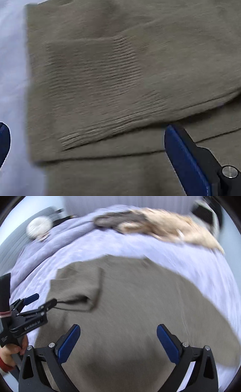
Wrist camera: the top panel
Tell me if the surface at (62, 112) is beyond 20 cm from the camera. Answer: no
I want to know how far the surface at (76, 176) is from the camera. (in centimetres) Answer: approx. 15.4 cm
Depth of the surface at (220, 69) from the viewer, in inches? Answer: approx. 7.9 in
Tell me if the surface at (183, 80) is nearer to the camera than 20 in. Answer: yes
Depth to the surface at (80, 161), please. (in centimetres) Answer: approx. 15.9 cm
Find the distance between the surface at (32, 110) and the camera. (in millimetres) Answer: approx. 169 mm
